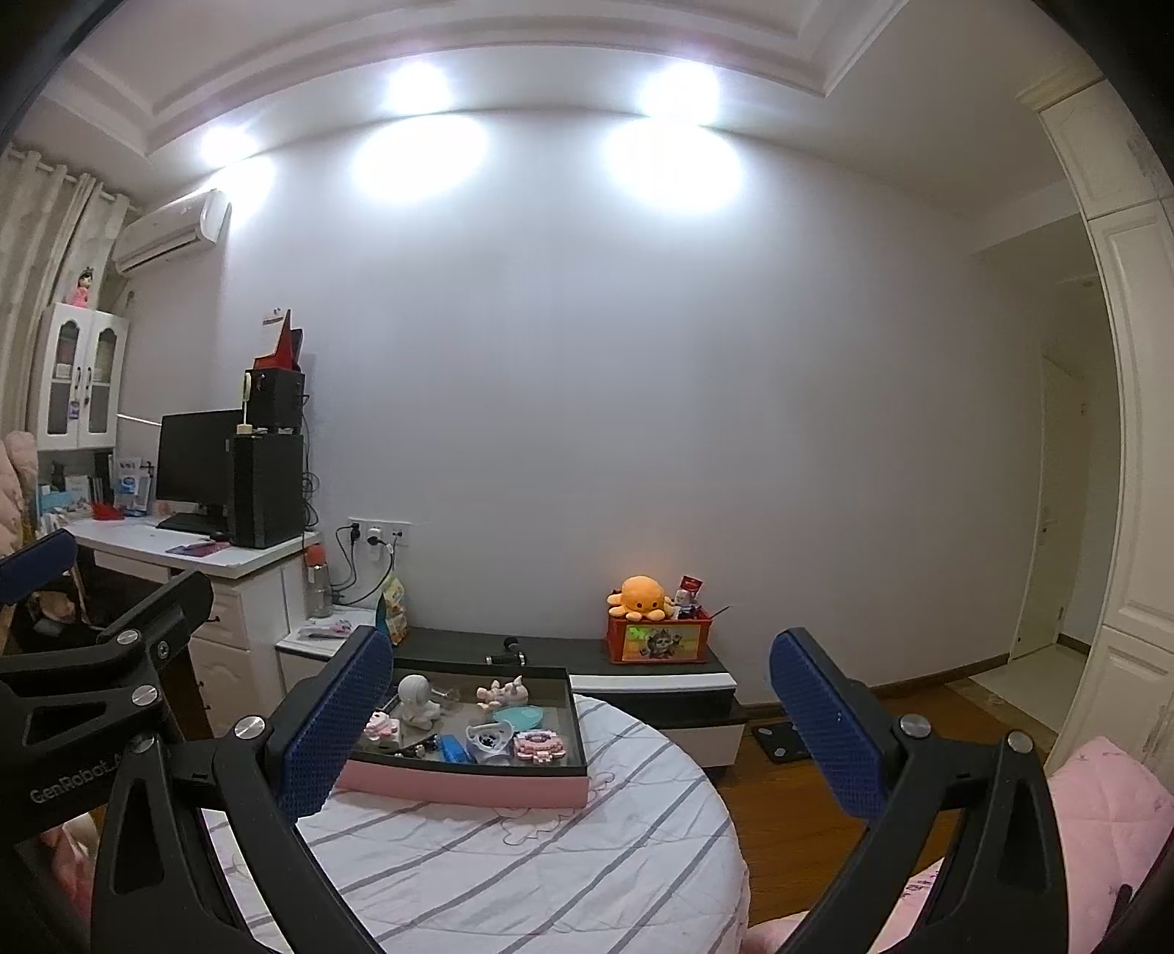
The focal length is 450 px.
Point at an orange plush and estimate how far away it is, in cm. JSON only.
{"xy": [637, 601], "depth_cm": 139.8}
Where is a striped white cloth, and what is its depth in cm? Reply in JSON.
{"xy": [646, 869], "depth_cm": 30.6}
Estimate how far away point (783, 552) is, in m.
1.617
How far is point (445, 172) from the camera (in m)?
1.379
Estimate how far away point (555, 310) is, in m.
1.473
